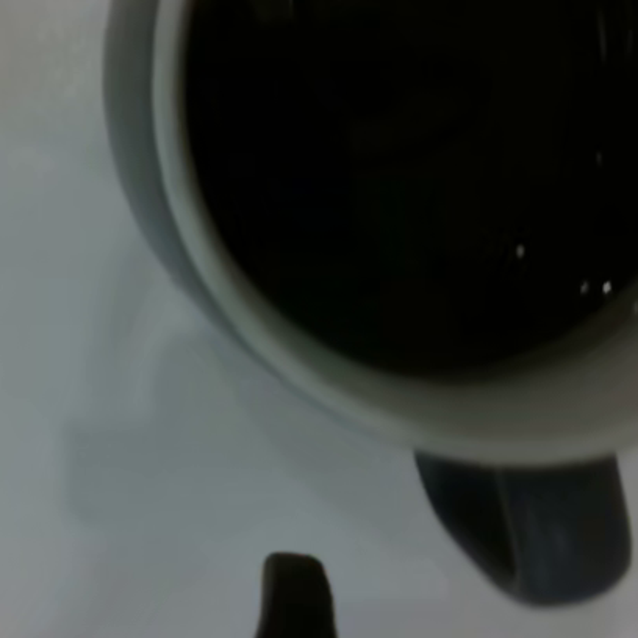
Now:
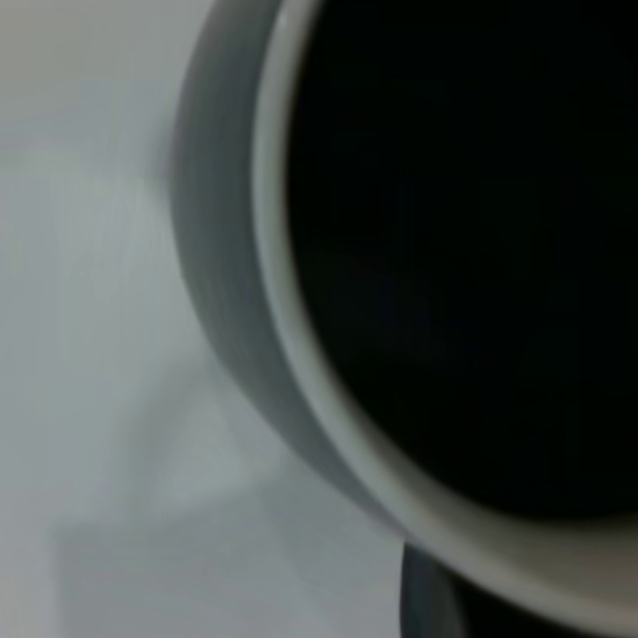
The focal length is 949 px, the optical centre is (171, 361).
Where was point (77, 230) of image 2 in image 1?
out of view
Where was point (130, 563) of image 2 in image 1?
out of view
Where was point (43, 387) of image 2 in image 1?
out of view
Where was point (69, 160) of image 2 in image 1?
out of view
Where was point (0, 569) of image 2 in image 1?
out of view
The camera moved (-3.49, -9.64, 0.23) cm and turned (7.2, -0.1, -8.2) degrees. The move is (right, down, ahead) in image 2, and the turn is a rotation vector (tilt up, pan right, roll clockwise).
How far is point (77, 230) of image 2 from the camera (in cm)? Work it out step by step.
In image 1: out of view, so can't triangulate
Depth ≈ 18.8 cm
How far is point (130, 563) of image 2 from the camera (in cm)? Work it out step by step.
In image 1: out of view, so can't triangulate
Depth ≈ 19.9 cm
